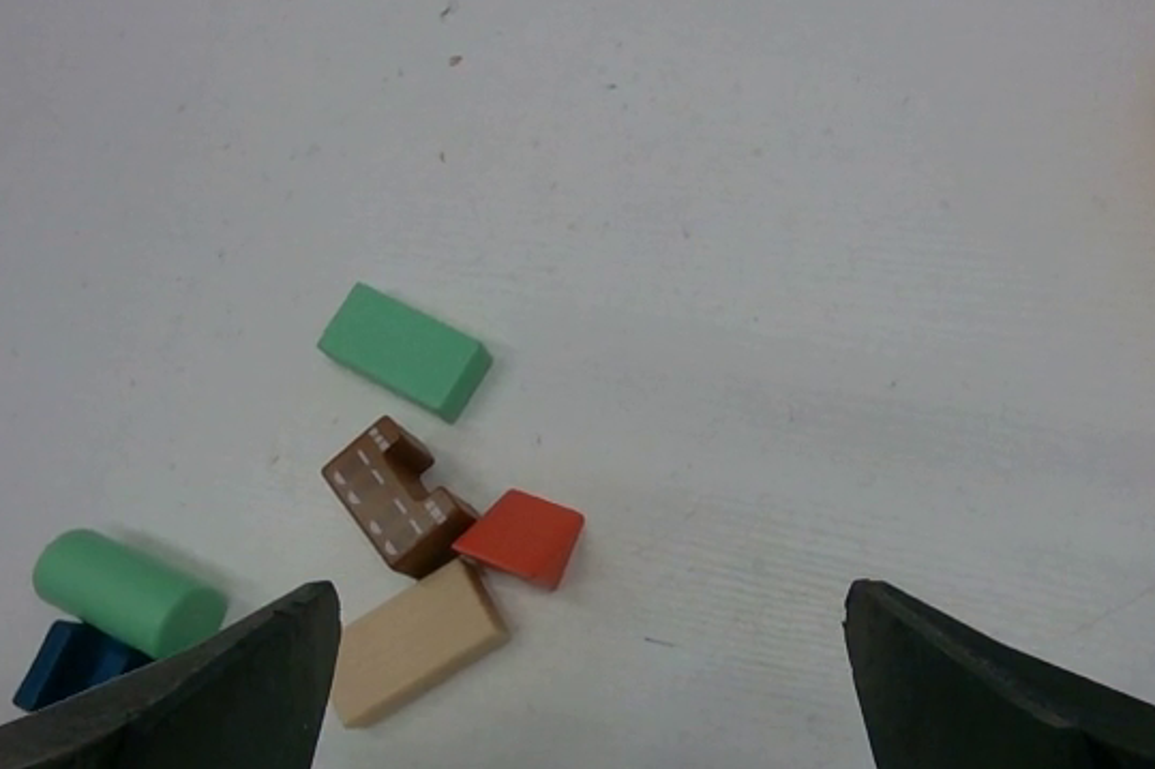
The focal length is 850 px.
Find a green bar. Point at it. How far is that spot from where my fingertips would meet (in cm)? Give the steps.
Where the fingertips would meet: at (596, 584), depth: about 14.9 cm
Green bar: at (380, 339), depth: about 29.4 cm
Forward = object depth - fingertip depth = 29.4 - 14.9 = 14.5 cm
Right of the fingertips: about -7.7 cm
Down from the fingertips: about -6.8 cm
Distance = sqrt(forward^2 + right^2 + down^2) = sqrt(14.5^2 + (-7.7)^2 + (-6.8)^2) = 17.8 cm
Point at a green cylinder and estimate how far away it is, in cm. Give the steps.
Pixel: (118, 587)
Opposite edges: (108, 632), (148, 556)
Apparent size = sqrt((148 - 108)^2 + (632 - 556)^2) = 86 px
Actual size: about 2.7 cm
Depth = focal length * actual size / apparent size = 850 * 2.7 / 86 = 26.7 cm
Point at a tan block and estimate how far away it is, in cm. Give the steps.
Pixel: (442, 624)
Opposite edges: (384, 605), (433, 685)
Apparent size = sqrt((433 - 384)^2 + (685 - 605)^2) = 94 px
Actual size: about 3.1 cm
Depth = focal length * actual size / apparent size = 850 * 3.1 / 94 = 28.0 cm
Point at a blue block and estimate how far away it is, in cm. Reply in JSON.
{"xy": [76, 660], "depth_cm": 27.3}
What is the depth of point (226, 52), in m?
0.353
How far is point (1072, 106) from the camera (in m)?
0.279
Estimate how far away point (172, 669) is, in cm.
10.2
